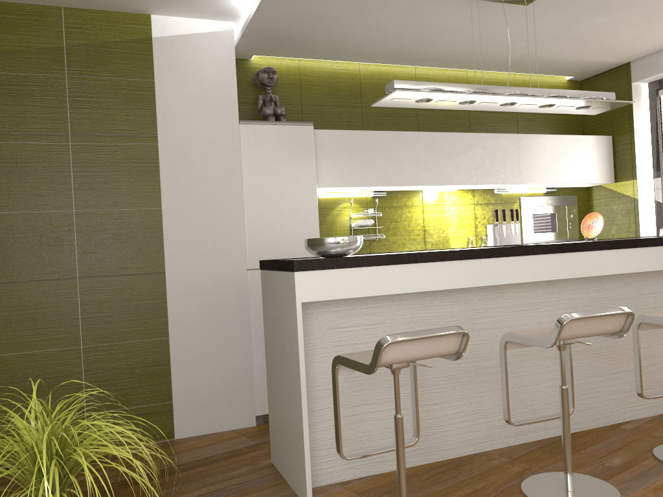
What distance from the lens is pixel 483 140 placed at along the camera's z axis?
476 cm

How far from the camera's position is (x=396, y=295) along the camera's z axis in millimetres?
3024

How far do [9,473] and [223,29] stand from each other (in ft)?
10.7

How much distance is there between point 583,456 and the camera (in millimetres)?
3044

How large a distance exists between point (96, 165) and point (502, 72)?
3620 millimetres

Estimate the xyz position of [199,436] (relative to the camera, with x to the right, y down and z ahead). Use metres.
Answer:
(-0.86, 1.23, 3.75)

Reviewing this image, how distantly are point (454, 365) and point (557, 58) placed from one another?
306 centimetres

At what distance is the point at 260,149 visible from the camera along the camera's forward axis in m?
3.96

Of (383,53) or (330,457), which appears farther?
(383,53)

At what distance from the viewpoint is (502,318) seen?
128 inches

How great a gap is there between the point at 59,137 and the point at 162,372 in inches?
62.8

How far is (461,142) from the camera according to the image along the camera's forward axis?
4.69 m

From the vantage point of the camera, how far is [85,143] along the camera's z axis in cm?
355

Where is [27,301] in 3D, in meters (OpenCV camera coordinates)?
(-1.81, 0.31, 3.43)

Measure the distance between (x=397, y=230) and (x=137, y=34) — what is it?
8.07 ft

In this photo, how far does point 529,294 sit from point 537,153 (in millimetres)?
2054

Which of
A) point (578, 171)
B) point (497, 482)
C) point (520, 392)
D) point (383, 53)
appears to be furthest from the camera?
point (578, 171)

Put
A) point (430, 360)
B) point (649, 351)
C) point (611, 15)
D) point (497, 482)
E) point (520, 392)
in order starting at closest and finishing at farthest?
point (497, 482) → point (430, 360) → point (520, 392) → point (649, 351) → point (611, 15)

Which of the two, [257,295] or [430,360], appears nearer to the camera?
[430,360]

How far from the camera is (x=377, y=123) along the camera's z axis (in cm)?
479

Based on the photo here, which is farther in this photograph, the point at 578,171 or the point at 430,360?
the point at 578,171

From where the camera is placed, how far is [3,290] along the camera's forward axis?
3383 mm

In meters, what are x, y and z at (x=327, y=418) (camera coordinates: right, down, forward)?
(-0.02, 0.85, 2.87)
